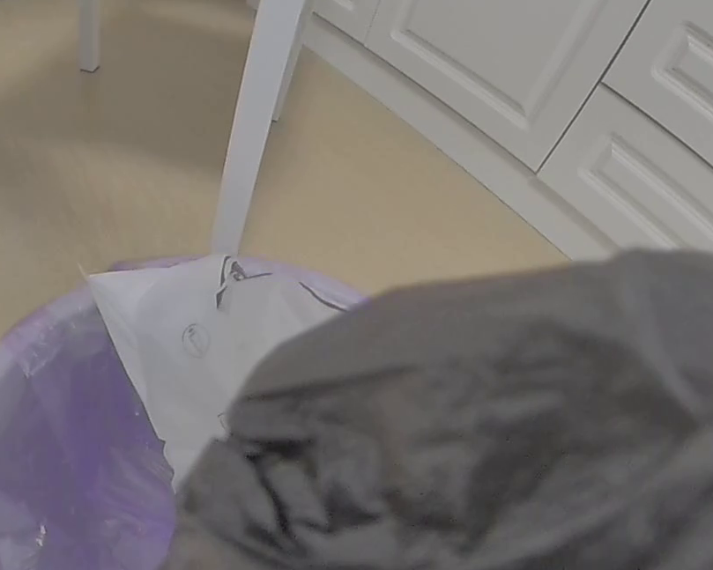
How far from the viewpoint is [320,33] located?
0.860 meters

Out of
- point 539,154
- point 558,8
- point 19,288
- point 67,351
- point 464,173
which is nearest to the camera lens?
point 67,351

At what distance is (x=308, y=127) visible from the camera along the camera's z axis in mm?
720

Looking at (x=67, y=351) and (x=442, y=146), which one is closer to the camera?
(x=67, y=351)

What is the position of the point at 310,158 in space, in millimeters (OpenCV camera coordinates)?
(-68, -191, 672)

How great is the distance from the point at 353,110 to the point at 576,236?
0.446 m

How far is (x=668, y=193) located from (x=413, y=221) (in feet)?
1.210

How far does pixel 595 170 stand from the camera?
633 millimetres

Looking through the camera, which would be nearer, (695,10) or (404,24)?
(695,10)

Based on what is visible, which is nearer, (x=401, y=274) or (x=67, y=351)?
(x=67, y=351)

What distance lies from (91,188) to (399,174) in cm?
46.1

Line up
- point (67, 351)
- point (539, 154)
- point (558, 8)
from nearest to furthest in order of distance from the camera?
1. point (67, 351)
2. point (558, 8)
3. point (539, 154)

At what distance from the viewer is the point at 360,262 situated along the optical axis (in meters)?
0.578

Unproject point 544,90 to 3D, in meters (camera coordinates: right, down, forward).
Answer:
(0.288, -0.280, 0.625)

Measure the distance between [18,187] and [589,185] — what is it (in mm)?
790

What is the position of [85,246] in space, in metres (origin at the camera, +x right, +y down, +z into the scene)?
(-0.295, -0.035, 0.447)

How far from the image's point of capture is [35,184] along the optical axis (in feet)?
1.521

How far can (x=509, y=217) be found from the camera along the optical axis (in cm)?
75.5

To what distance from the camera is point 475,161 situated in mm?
775

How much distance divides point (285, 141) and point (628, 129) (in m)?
0.507

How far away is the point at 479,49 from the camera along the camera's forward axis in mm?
657

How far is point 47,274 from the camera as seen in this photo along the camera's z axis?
0.411 metres

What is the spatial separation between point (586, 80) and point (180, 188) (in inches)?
22.88
